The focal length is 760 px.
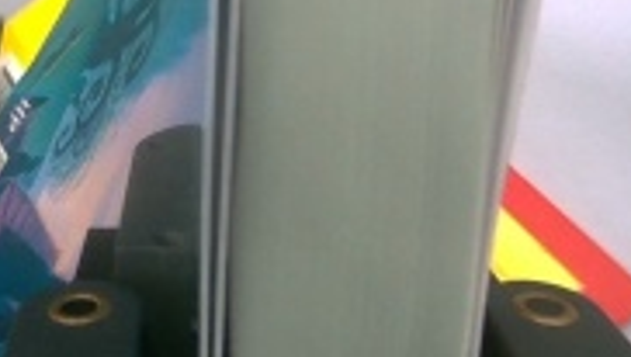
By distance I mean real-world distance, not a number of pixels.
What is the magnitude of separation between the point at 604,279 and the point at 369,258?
0.19 metres

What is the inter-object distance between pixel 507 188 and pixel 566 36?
66 mm

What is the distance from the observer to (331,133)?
0.196 ft

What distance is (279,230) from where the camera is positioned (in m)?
0.06

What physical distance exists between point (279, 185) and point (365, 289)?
1.1 centimetres

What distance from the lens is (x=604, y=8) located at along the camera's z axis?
11.03 inches

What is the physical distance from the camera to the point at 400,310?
0.06m

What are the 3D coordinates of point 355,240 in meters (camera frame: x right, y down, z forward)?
(0.003, 0.005, 0.062)

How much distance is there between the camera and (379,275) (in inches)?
2.46

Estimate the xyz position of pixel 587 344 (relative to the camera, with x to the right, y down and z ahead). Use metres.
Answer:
(0.025, 0.016, 0.077)

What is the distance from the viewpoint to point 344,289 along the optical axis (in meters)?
0.06

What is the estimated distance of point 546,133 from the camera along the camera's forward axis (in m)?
0.27

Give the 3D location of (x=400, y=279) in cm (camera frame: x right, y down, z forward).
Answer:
(0.7, 0.8, 6.3)

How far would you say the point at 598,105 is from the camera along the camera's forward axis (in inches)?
10.46

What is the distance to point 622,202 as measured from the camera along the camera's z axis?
251 millimetres
